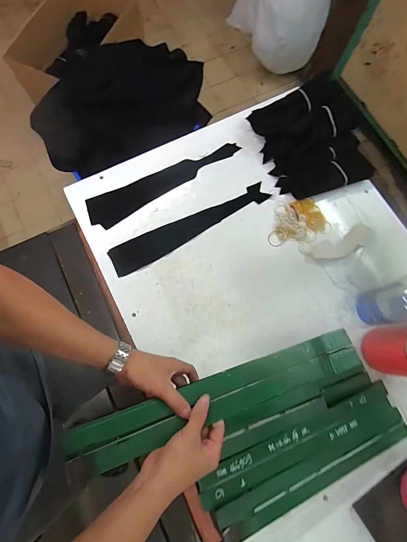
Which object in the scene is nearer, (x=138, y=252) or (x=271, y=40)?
(x=138, y=252)

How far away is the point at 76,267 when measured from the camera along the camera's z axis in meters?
1.418

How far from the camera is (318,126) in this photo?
0.830 m

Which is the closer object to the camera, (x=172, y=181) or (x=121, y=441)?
(x=121, y=441)

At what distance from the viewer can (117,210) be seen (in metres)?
0.822

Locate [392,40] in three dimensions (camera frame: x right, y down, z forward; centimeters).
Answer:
(100.2, -122.4, 151.1)

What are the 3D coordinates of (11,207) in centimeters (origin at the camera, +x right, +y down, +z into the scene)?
(-112.3, -37.1, 166.7)

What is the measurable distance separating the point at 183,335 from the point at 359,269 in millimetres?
536

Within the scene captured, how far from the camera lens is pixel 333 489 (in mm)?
677

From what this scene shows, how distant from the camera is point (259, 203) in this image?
0.859 meters

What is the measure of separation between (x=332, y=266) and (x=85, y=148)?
1011 millimetres

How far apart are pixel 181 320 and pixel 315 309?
0.360 meters

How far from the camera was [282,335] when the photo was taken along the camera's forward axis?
0.743m

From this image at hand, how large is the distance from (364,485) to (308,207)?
0.723 meters

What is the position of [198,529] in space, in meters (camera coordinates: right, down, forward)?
(-0.021, 1.030, 1.135)

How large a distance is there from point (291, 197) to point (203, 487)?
0.762 meters

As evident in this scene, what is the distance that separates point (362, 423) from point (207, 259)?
1.778 feet

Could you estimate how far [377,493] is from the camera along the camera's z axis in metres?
0.654

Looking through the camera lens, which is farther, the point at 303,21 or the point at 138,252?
the point at 303,21

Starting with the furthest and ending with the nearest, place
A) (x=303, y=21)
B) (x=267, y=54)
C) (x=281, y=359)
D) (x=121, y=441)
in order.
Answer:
(x=267, y=54), (x=303, y=21), (x=281, y=359), (x=121, y=441)

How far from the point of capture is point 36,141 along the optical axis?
161.3 centimetres

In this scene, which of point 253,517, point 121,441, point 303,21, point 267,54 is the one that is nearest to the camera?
point 121,441

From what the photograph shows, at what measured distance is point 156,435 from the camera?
42.4 centimetres
